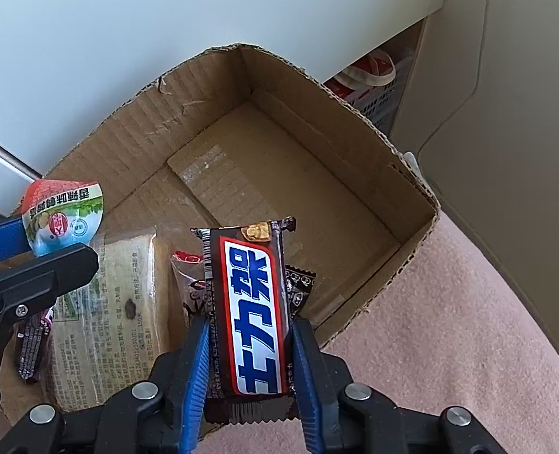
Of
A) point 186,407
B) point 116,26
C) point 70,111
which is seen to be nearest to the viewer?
point 186,407

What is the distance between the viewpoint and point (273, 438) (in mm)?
177

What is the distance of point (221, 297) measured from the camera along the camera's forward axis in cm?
10.9

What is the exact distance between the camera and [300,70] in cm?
17.8

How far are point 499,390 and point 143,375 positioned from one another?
0.220 meters

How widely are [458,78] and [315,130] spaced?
46.9 centimetres

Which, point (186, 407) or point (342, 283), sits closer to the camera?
point (186, 407)

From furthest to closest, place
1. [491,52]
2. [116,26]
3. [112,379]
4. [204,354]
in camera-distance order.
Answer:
[491,52], [116,26], [112,379], [204,354]

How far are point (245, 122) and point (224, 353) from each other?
18.0 cm

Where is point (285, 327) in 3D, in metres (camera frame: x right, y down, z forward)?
(0.002, 0.034, 0.111)

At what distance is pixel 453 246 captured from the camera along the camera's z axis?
203 mm

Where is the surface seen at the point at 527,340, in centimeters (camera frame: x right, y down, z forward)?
(17.3, 7.3, 17.8)

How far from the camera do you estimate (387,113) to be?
717 mm

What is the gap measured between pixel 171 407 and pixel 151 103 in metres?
0.187

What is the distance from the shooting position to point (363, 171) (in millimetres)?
196

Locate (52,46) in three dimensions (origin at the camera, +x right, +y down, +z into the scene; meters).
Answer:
(-0.136, -0.116, 0.155)

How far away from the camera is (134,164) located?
220 millimetres

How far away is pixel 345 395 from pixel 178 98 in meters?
0.203

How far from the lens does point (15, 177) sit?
0.634 feet

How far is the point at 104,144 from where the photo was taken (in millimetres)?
193

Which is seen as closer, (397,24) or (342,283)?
(342,283)

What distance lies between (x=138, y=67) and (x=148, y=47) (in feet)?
0.056

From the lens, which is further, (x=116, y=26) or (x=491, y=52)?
(x=491, y=52)
